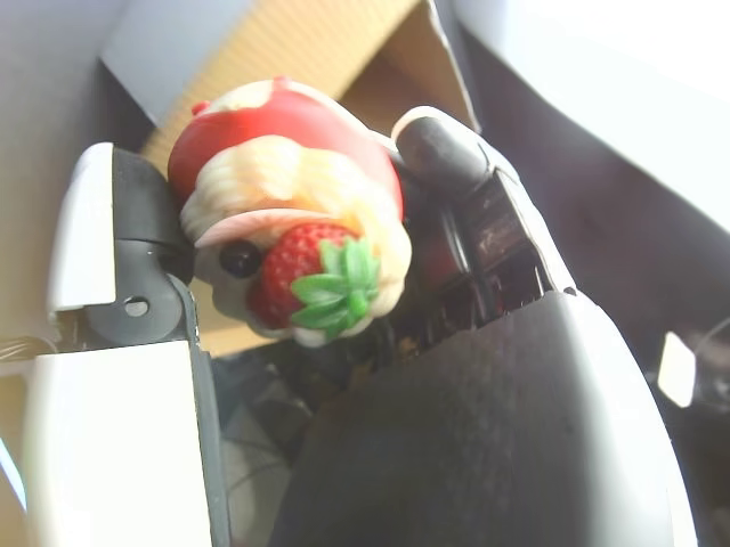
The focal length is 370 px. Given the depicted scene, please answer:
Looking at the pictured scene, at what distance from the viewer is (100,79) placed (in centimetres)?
24.6

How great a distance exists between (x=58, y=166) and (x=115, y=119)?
0.054 metres

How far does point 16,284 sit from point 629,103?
59.0 cm

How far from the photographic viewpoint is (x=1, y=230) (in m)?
0.272

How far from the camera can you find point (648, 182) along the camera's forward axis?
0.434 metres

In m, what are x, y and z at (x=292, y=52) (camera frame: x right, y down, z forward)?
(-0.037, -0.090, 0.141)

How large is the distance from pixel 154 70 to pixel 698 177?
1.581 ft

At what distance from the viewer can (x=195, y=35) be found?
0.201 meters

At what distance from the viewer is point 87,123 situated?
261mm

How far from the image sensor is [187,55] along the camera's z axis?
203 mm

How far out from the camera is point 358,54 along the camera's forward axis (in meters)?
0.162

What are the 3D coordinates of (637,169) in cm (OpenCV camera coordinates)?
(28.6, -14.2, 43.3)

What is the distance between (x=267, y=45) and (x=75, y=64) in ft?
0.628

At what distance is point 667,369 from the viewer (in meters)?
0.366

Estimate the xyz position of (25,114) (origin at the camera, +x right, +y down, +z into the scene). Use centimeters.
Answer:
(-23.2, -11.3, 23.1)

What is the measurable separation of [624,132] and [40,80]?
0.508 m

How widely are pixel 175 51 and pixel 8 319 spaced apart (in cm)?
30.3

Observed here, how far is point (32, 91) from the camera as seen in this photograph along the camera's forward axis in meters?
0.225
